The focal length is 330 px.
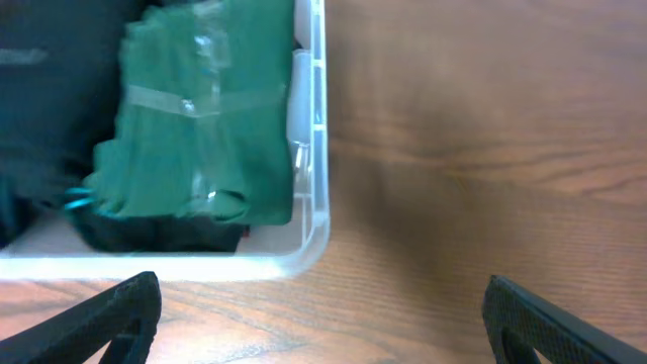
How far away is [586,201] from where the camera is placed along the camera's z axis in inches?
13.01

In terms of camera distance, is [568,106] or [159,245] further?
[568,106]

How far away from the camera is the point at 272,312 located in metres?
0.290

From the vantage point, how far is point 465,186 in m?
0.335

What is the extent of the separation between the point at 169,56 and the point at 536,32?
435 millimetres

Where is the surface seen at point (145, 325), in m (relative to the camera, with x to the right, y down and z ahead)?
(-0.047, 0.039, 0.088)

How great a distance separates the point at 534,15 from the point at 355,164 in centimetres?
32.2

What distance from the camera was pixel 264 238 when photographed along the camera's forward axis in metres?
0.307

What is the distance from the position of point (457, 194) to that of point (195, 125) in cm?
25.5

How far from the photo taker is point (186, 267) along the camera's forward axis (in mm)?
174

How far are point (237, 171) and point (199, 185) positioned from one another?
0.026 metres

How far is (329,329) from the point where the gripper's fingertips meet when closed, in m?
0.213

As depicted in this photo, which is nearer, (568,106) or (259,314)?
(259,314)

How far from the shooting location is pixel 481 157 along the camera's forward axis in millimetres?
348

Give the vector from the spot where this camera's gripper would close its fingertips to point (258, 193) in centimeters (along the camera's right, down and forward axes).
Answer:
(-4.1, -2.6, 12.3)

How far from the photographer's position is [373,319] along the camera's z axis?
0.289 meters

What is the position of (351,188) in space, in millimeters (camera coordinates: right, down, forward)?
(31, 8, 334)

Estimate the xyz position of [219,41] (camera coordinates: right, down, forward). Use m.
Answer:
(-0.070, -0.096, 0.226)

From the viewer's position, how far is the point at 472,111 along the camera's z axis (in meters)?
0.368

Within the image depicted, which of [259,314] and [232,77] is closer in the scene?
[232,77]

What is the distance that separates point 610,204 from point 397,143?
0.222m

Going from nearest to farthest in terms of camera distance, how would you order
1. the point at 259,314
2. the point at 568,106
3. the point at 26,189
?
the point at 26,189
the point at 259,314
the point at 568,106

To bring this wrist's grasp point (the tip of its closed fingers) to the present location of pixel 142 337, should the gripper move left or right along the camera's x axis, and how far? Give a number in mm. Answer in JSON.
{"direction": "left", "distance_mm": 47}

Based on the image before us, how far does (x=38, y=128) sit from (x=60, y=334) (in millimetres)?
197

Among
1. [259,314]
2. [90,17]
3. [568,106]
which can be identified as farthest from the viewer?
[568,106]

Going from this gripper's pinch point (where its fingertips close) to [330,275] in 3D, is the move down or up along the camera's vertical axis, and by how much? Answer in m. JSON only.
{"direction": "down", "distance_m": 0.053}

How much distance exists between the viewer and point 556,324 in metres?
0.069
